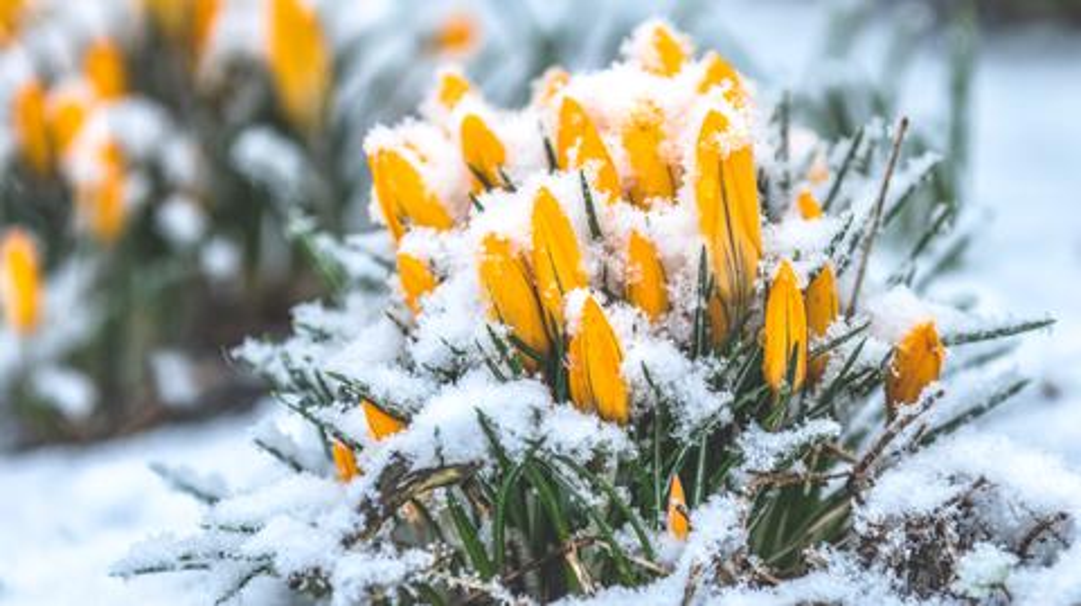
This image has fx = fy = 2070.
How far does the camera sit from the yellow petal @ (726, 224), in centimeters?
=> 45.6 cm.
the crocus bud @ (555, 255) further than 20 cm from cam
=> Yes.
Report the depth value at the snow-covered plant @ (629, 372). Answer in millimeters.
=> 447 mm.
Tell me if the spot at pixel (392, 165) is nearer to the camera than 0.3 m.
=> No.
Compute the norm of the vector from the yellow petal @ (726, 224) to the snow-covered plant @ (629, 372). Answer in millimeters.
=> 40 mm.
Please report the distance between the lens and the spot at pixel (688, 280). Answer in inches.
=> 18.3 in.
